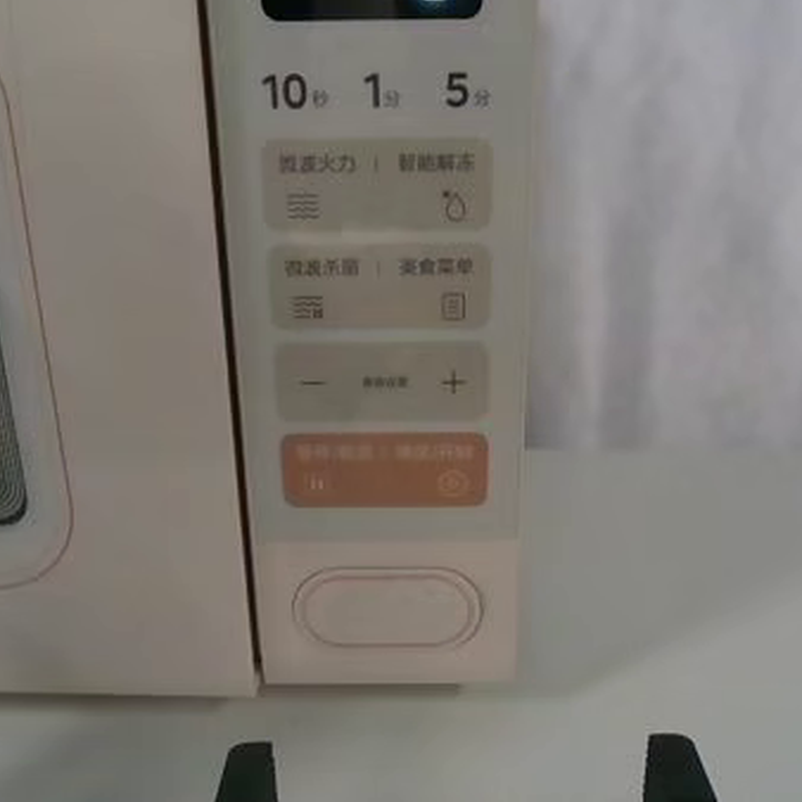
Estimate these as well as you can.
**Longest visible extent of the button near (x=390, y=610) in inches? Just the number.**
2.3

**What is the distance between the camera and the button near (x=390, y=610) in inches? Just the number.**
11.3

